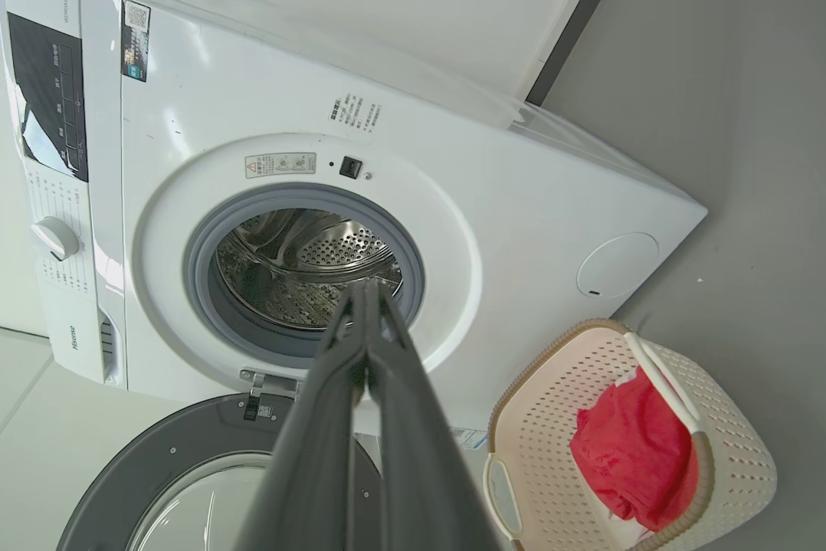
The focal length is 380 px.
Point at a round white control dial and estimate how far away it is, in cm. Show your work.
Location: (51, 228)
Edges: (43, 218), (71, 255)
Span in pixels = √((71 − 43)² + (255 − 218)²) = 46 px
Actual span ≈ 5.4 cm
Depth = focal length × actual span / span in pixels = 380 × 5.4 / 46 = 44.6 cm
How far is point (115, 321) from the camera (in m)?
0.566
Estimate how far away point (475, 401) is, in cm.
69.6
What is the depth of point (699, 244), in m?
0.503
